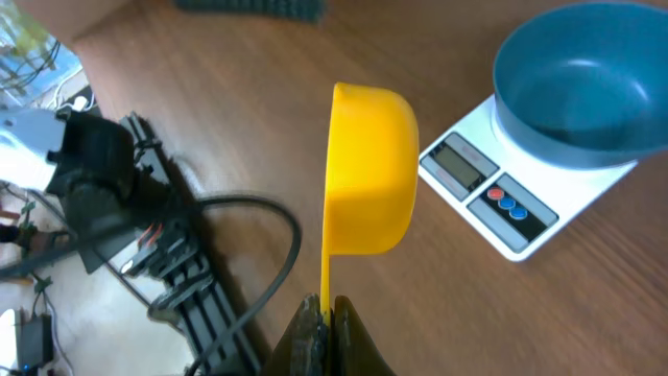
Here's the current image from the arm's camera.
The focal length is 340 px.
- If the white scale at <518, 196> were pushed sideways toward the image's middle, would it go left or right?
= left
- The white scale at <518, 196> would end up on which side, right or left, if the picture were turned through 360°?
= right
